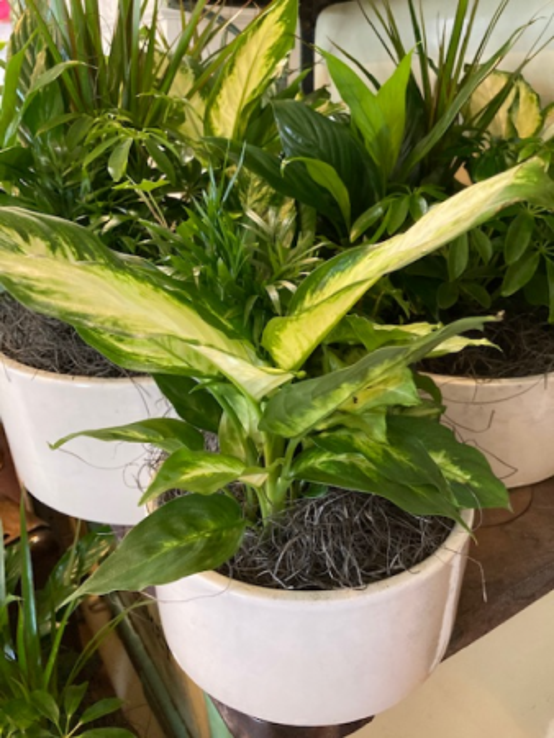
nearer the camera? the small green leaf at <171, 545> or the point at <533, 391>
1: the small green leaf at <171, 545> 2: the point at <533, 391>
1
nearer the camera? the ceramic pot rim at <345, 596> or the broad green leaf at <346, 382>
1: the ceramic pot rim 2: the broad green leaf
2
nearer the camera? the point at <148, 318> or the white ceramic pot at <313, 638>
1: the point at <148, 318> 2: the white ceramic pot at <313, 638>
1
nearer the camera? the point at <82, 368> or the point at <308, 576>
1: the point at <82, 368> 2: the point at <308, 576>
2
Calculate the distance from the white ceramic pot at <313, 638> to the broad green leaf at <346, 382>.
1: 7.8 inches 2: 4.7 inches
1
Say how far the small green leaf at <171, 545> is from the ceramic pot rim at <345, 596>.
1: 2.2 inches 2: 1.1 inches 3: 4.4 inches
3
